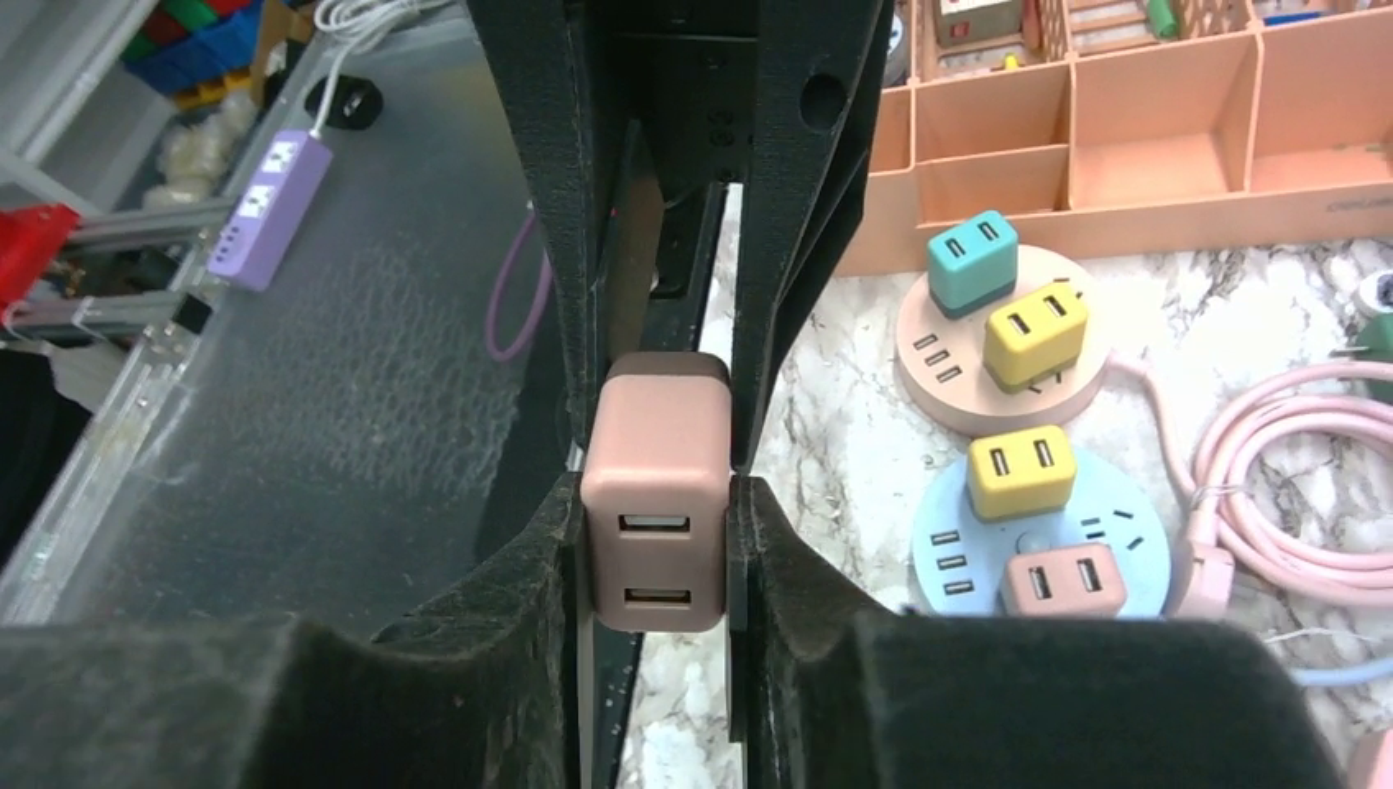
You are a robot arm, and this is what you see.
If objects were handed over in order from the top of the image to the bottom, which of the plug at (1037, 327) or the round blue socket would be handed over last?

the round blue socket

Gust hitting the plug on its centre-facing side: would it move right or left in the photo?

right

